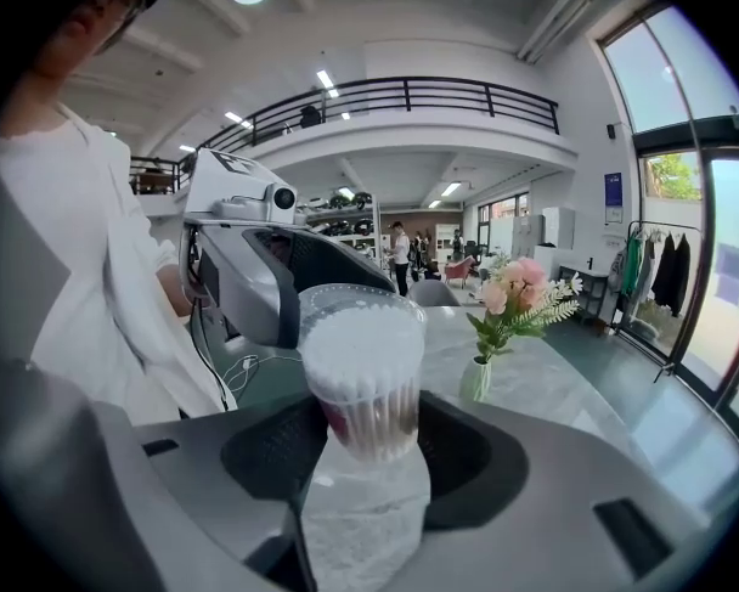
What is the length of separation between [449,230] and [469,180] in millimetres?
1645

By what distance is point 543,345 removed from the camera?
477 millimetres

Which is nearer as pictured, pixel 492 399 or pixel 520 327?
pixel 520 327

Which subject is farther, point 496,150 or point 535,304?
point 496,150

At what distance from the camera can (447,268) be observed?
4416mm

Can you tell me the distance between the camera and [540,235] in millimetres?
2400

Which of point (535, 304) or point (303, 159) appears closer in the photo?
point (535, 304)

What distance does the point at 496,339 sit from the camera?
0.254 meters

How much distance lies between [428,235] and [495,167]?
107.43 inches

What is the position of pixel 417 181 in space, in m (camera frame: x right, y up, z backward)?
(1.197, 2.917, -4.184)

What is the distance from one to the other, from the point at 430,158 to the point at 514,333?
384.1 centimetres

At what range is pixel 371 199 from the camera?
98.87 inches

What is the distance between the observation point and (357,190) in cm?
445.0

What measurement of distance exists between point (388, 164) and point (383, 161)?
0.200 meters

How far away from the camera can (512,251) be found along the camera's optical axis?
3269 millimetres

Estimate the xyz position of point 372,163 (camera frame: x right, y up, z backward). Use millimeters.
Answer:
(45, 2614, -3198)

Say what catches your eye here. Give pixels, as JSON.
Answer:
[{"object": "lid", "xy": [357, 306]}]

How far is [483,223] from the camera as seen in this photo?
494.5cm
